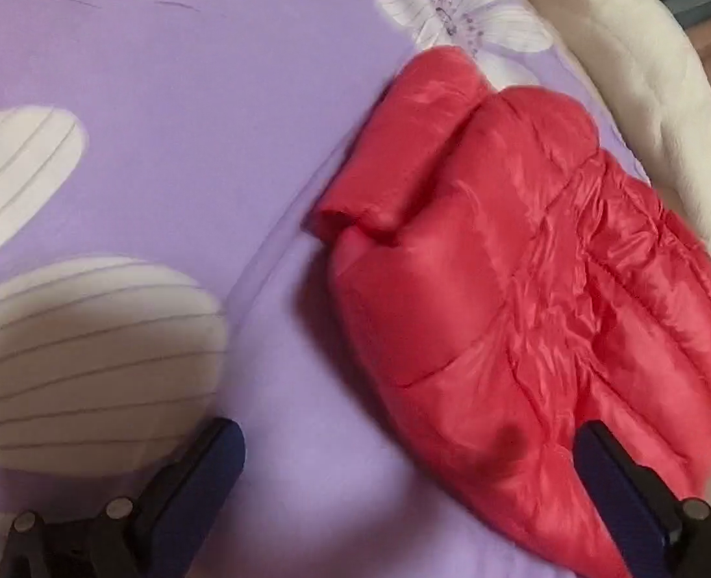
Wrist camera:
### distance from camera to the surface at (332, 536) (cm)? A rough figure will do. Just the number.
10

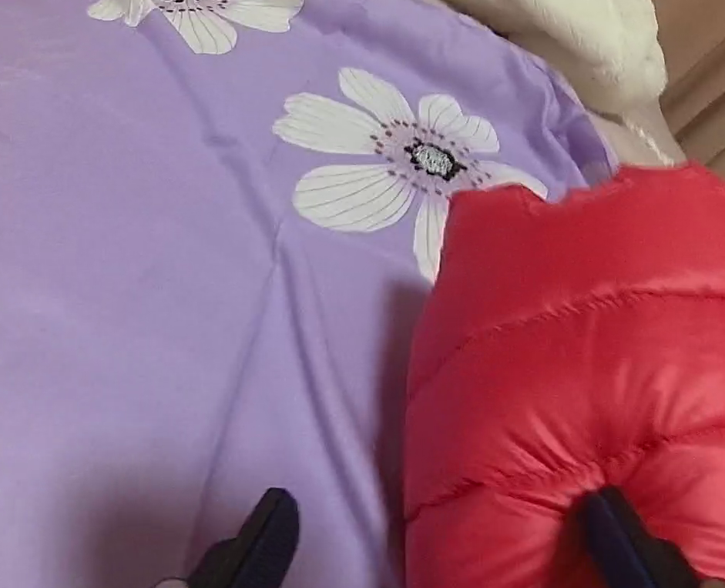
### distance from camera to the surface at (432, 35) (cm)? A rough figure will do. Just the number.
40

